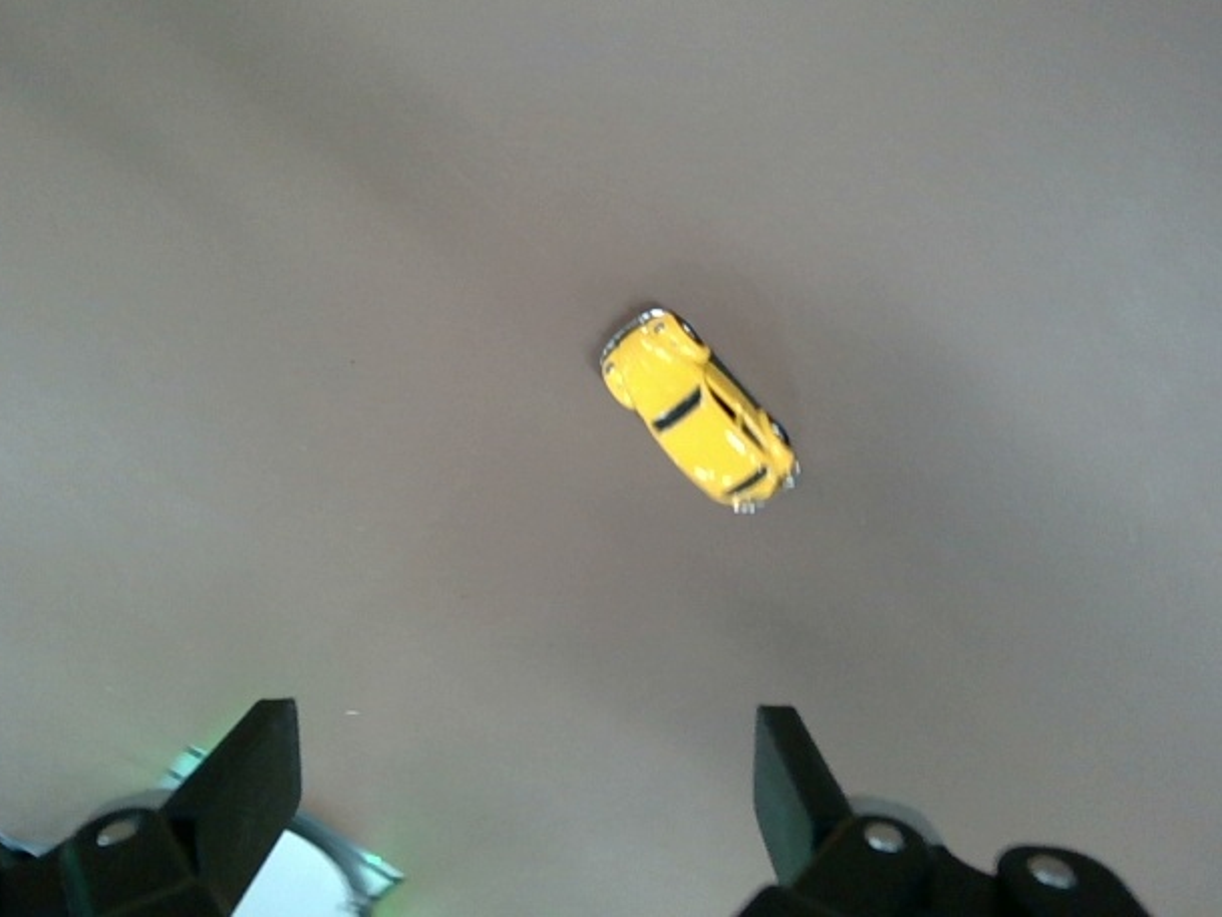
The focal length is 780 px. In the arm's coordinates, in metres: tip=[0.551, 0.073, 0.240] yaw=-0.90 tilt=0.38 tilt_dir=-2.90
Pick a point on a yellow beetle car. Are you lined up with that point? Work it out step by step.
Yellow beetle car: pixel (663, 374)
Where the gripper would land: (632, 362)
Gap right in the picture ≈ 0.015 m
Gap up in the picture ≈ -0.004 m
Picture right, in the arm's axes = (cos(yaw), sin(yaw)) = (cos(-0.90), sin(-0.90)) = (0.622, -0.783)
Picture up, in the arm's axes = (-sin(yaw), cos(yaw)) = (0.783, 0.622)
Move = gap right · picture right + gap up · picture up = 0.015 · (0.622, -0.783) + (-0.004) · (0.783, 0.622) = (0.006, -0.014) m
New position = tip + move = (0.551, 0.073) + (0.006, -0.014) = (0.557, 0.059) m
Length of the move = √(0.006² + (-0.014)²) = 0.015 m
Lined up (within 0.02 m)? 0.015 < 0.02, so yes
